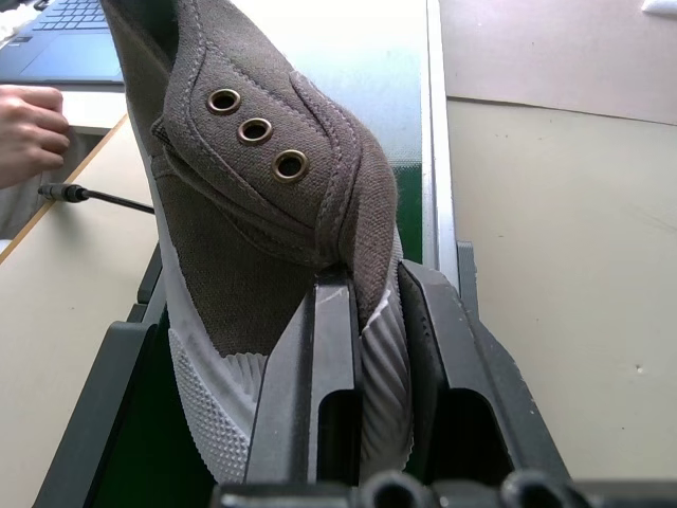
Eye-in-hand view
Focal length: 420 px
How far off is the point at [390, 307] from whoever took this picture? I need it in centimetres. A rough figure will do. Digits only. 8
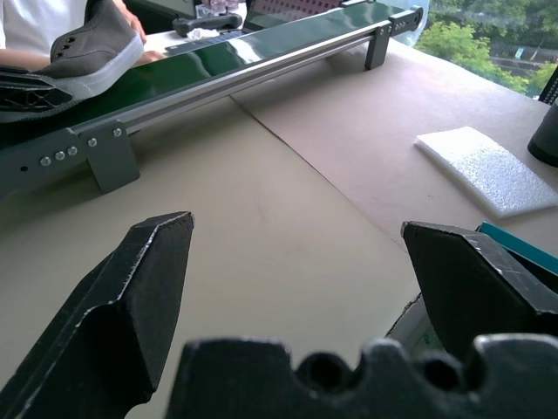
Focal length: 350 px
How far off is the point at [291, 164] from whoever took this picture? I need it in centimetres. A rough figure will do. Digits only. 38
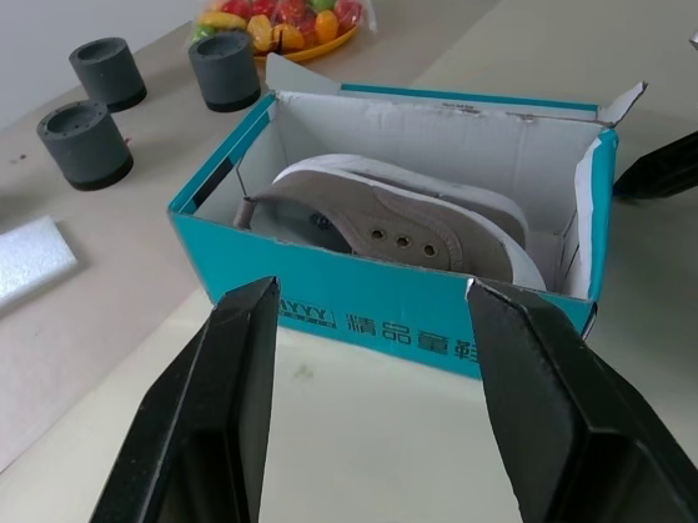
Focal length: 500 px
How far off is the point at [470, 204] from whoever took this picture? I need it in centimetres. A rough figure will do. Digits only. 27
